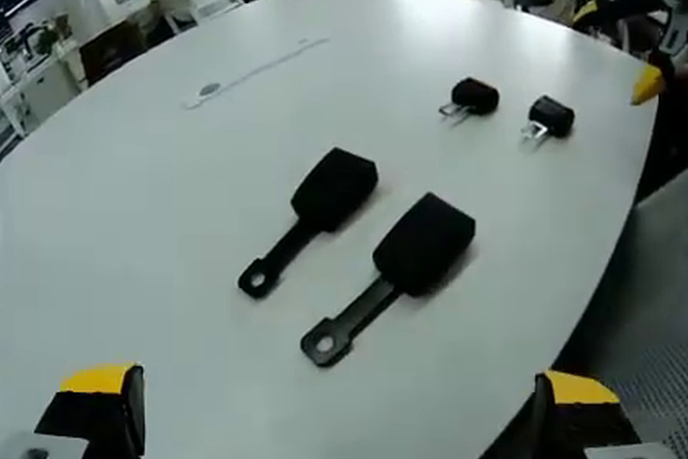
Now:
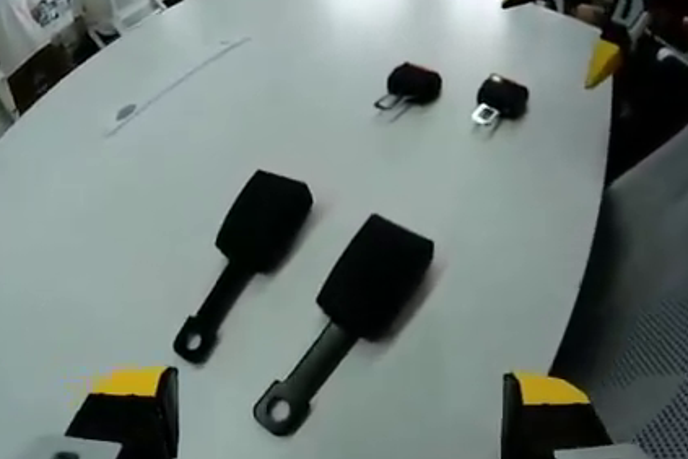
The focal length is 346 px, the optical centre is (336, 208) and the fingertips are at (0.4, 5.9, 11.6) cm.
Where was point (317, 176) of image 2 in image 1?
[383, 161]
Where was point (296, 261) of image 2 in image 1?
[358, 225]
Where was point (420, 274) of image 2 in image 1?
[462, 246]
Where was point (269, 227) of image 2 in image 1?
[338, 194]
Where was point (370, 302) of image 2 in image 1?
[416, 264]
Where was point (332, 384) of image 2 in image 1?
[374, 328]
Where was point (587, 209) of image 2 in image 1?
[616, 215]
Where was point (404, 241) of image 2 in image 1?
[451, 217]
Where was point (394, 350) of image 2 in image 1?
[432, 308]
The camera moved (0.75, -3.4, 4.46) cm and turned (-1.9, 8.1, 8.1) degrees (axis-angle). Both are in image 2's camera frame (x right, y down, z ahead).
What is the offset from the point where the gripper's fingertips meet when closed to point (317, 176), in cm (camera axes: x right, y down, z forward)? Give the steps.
In image 1: (383, 161)
Lens distortion: small
Without the rotation = (383, 161) rotated by (1.9, -8.1, -8.1) degrees = (326, 147)
Shift in y = 147 - 176 = -29 px
Pixels from centre = 147 - 208 = -61 px
Depth = (focal length * move down - pixels from centre * move ahead) / shift = (346 * (-3.4) - (-61) * 4.46) / (-29) = (-1176.4 - (-272.06)) / (-29) = -904.34 / (-29) = 31.2 cm
Right of the camera = (x - centre x) * depth / focal length = (317 - 336) * 31.2 / 346 = -1.7 cm
Down from the camera = (y - centre y) * depth / focal length = (176 - 208) * 31.2 / 346 = -2.9 cm
From the fingertips = (right, down, depth) - fingertips = (-1.7, -2.9, 31.2) - (0.4, 5.9, 11.6) = (-2.1, -8.8, 19.6) cm
Between the fingers? no
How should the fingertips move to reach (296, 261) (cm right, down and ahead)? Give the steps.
In image 1: (358, 225)
Lens distortion: small
Without the rotation = (358, 225) rotated by (1.9, -8.1, -8.1) degrees = (311, 214)
Shift in y = 214 - 261 = -47 px
Pixels from centre = 214 - 208 = 6 px
Depth = (focal length * move down - pixels from centre * move ahead) / shift = (346 * (-3.4) - 6 * 4.46) / (-47) = (-1176.4 - 26.76) / (-47) = -1203.16 / (-47) = 25.6 cm
Right of the camera = (x - centre x) * depth / focal length = (296 - 336) * 25.6 / 346 = -3.0 cm
Down from the camera = (y - centre y) * depth / focal length = (261 - 208) * 25.6 / 346 = 3.9 cm
From the fingertips = (right, down, depth) - fingertips = (-3.0, 3.9, 25.6) - (0.4, 5.9, 11.6) = (-3.4, -2.0, 14.0) cm
Between the fingers? no
